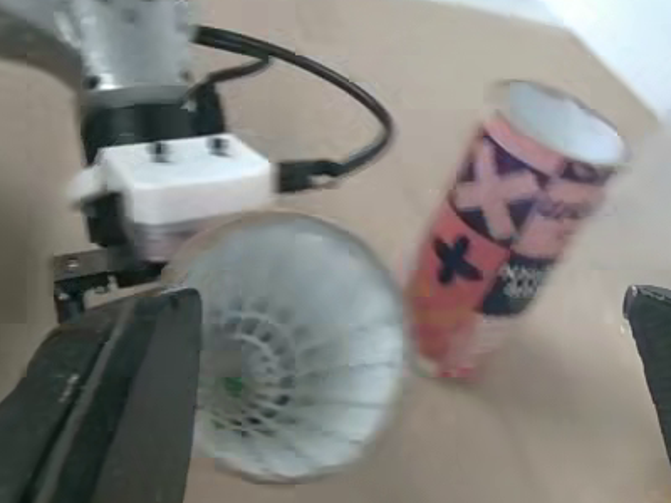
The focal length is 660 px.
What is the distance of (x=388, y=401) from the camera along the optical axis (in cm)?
19.0

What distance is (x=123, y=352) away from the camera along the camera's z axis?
0.238 ft

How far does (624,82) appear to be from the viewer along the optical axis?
2.545 feet

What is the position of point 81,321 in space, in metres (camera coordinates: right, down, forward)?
(-0.030, 0.008, 0.079)

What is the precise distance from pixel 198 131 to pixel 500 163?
13.0 cm

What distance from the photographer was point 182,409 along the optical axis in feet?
0.294

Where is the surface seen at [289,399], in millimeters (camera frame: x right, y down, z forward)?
(-14, 45, 199)

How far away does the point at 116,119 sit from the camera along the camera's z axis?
0.249 metres

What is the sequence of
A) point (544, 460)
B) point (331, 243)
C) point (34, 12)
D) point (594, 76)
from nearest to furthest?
point (331, 243) → point (34, 12) → point (544, 460) → point (594, 76)

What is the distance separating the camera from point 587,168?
0.273m

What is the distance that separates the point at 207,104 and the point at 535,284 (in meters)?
0.174

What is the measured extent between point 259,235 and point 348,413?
58 mm

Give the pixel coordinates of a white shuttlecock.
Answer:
(291, 346)

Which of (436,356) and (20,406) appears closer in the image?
(20,406)

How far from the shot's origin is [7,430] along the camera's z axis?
0.202 ft

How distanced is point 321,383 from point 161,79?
13.6 cm

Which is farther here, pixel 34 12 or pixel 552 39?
pixel 552 39

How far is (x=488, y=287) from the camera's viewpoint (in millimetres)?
314
